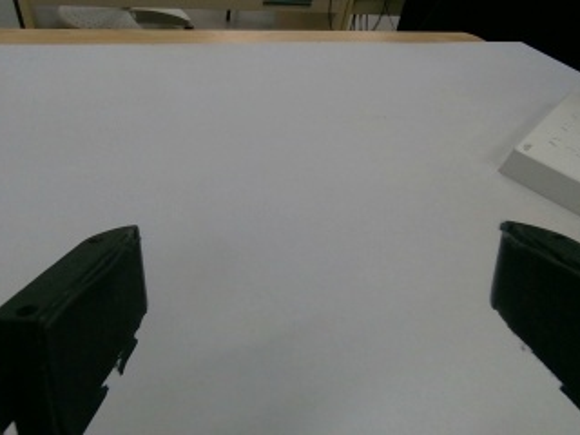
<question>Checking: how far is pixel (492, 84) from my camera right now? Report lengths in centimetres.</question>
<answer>about 48.6 centimetres</answer>
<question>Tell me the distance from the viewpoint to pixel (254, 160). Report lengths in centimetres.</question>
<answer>about 28.1 centimetres</answer>
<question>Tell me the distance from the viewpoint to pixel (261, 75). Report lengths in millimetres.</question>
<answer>about 387 millimetres</answer>
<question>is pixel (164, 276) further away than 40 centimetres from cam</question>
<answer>no</answer>
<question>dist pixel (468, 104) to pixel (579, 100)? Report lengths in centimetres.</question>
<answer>about 11.7 centimetres</answer>
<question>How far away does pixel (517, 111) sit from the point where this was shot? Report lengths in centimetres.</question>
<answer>about 43.6 centimetres</answer>
